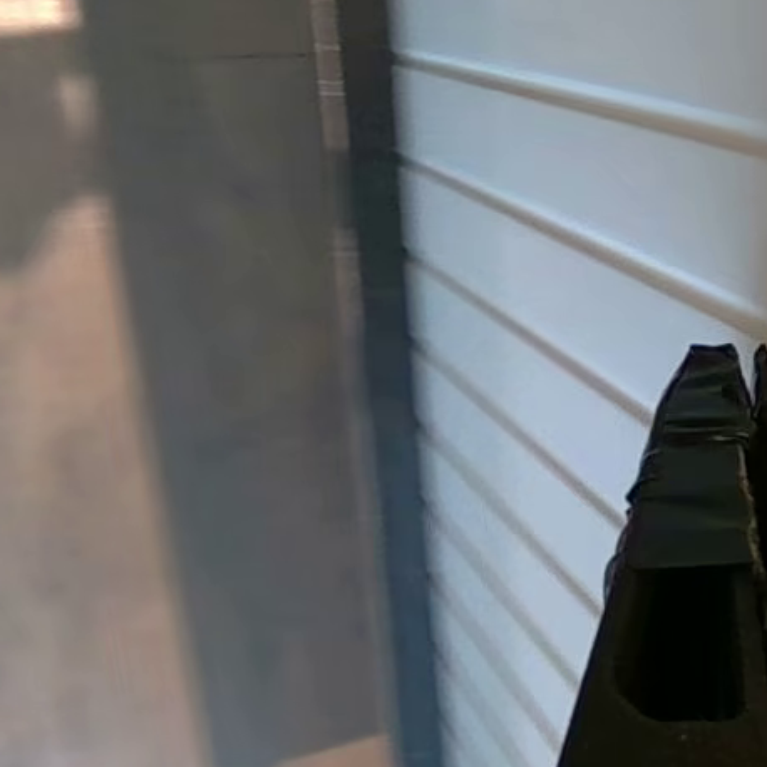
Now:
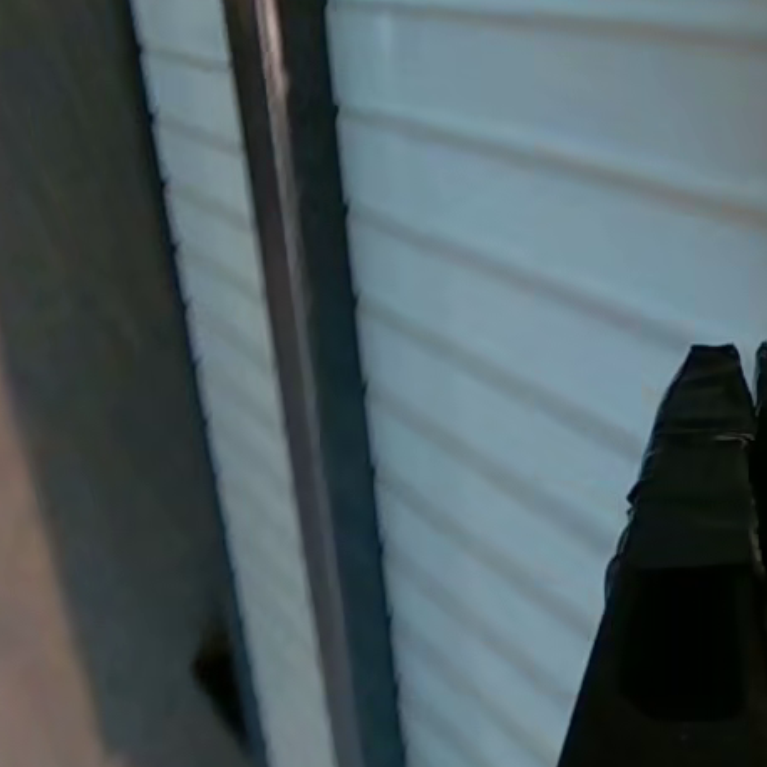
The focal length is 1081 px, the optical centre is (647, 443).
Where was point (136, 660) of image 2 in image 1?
[414, 627]
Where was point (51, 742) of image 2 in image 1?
[341, 690]
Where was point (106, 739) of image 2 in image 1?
[384, 693]
